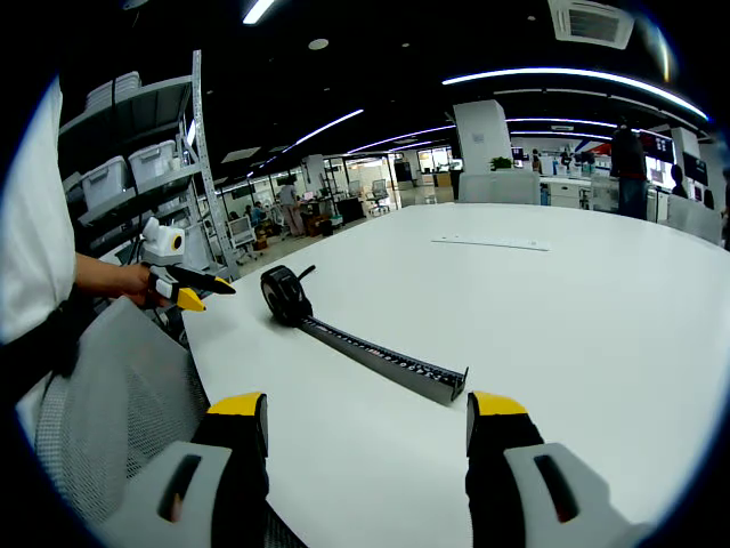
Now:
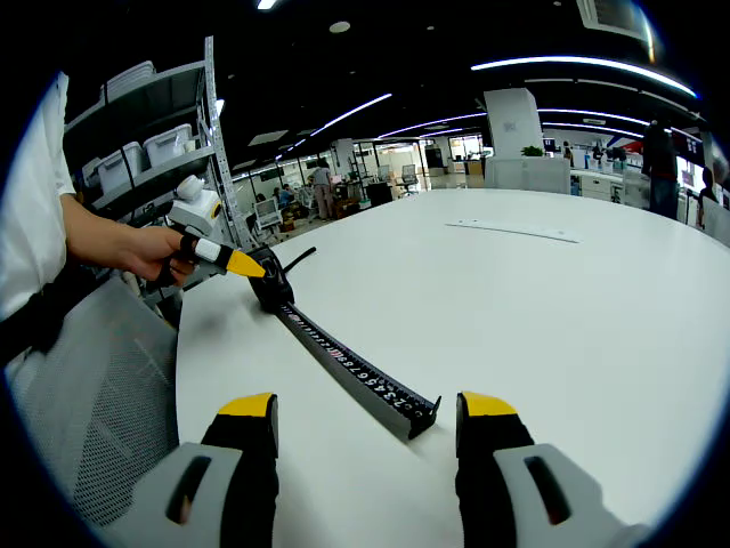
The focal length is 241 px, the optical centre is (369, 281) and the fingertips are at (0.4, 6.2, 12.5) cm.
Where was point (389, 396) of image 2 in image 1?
[429, 375]
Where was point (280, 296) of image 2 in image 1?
[301, 310]
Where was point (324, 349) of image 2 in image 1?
[362, 351]
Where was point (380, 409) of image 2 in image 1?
[420, 385]
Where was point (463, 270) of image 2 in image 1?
[455, 280]
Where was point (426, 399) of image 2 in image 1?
[457, 372]
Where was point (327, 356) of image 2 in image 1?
[367, 356]
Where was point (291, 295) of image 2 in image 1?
[310, 309]
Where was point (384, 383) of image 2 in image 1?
[421, 367]
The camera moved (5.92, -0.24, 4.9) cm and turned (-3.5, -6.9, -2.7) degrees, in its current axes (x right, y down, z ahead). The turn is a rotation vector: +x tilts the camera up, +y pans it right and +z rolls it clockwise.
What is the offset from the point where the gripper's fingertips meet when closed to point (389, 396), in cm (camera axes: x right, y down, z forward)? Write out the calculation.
Same point in image 1: (429, 375)
Lens distortion: small
Without the rotation = (429, 375) rotated by (3.5, 6.9, 2.7) degrees = (455, 365)
Shift in x = 455 - 389 = 66 px
Pixels from centre = 455 - 369 = 86 px
Depth = (focal length * move right - pixels from centre * move ahead) / shift = (241 * 5.92 - 86 * 4.9) / 66 = (1426.72 - 421.4) / 66 = 1005.32 / 66 = 15.2 cm
Right of the camera: about 1.4 cm
Down from the camera: about 7.9 cm
Offset = (right, down, depth) - fingertips = (1.4, 7.9, 15.2) - (0.4, 6.2, 12.5) = (1.0, 1.7, 2.7) cm
Between the fingers? no
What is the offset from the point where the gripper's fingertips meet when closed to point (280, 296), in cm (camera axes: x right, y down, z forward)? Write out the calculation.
Same point in image 1: (301, 310)
Lens distortion: small
Without the rotation = (301, 310) rotated by (3.5, 6.9, 2.7) degrees = (331, 292)
Shift in x = 331 - 280 = 51 px
Pixels from centre = 331 - 369 = -38 px
Depth = (focal length * move right - pixels from centre * move ahead) / shift = (241 * 5.92 - (-38) * 4.9) / 51 = (1426.72 - (-186.2)) / 51 = 1612.92 / 51 = 31.6 cm
Right of the camera: about -12.3 cm
Down from the camera: about 2.1 cm
Offset = (right, down, depth) - fingertips = (-12.3, 2.1, 31.6) - (0.4, 6.2, 12.5) = (-12.7, -4.1, 19.1) cm
Between the fingers? no
